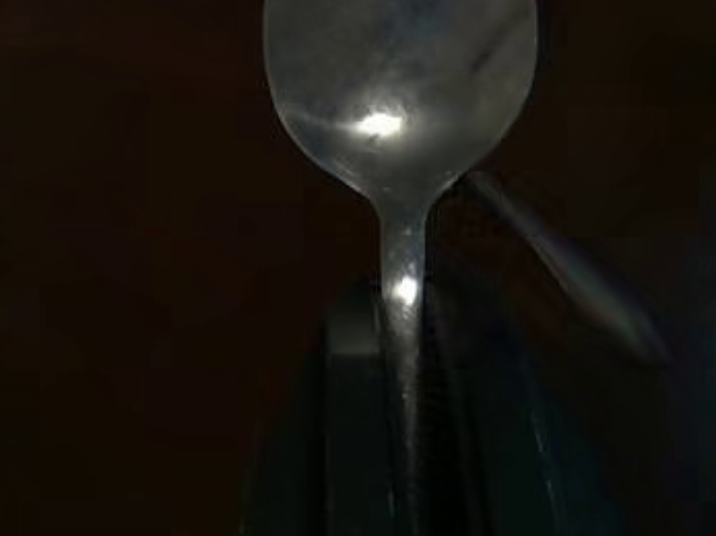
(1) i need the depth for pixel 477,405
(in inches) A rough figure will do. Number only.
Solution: 3
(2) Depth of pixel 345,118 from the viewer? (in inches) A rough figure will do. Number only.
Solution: 5
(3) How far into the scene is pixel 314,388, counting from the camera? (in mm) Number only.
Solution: 89
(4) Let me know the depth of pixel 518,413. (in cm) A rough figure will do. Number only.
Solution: 8
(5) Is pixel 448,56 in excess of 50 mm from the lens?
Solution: yes
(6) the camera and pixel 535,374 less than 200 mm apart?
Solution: yes
